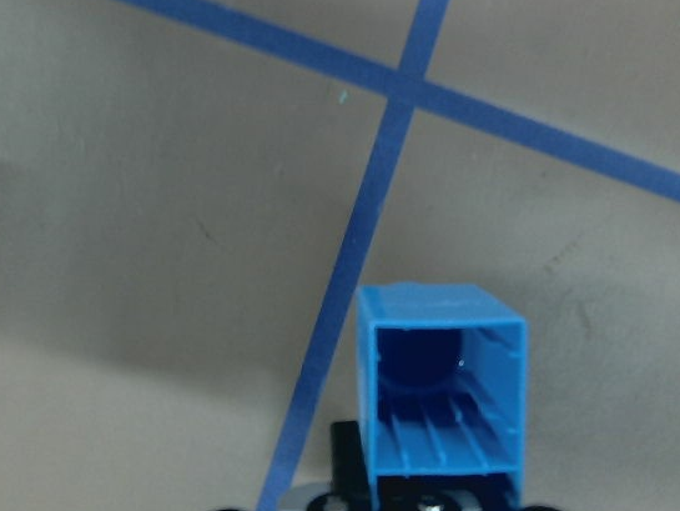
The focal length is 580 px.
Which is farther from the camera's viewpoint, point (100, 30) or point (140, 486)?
point (140, 486)

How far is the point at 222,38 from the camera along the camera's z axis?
192mm

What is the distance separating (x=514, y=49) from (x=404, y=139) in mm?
49

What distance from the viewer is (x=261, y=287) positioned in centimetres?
20.6

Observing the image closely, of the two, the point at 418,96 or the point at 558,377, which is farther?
the point at 558,377

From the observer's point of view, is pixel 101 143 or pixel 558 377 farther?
pixel 558 377

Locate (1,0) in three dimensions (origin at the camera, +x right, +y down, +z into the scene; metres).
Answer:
(-0.110, -0.083, 0.184)

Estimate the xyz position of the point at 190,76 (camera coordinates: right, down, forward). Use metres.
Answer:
(-0.050, -0.060, 0.193)

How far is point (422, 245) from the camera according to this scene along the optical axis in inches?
8.20

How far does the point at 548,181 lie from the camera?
20.9 cm

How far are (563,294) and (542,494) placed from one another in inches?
3.13

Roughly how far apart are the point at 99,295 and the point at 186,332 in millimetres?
33

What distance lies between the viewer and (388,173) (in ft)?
0.666

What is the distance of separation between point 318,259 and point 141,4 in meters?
0.103

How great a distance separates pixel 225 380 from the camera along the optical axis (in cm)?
21.0

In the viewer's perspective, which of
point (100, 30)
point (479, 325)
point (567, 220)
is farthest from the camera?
point (567, 220)

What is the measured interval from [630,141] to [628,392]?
0.095m

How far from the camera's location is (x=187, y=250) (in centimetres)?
20.2

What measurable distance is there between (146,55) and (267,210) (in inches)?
2.56

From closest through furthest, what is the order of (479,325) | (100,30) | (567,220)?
(479,325) < (100,30) < (567,220)

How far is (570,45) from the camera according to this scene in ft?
0.663

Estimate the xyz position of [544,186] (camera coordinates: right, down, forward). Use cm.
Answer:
(7.3, -2.5, 20.9)

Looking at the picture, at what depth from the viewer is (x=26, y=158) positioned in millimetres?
193
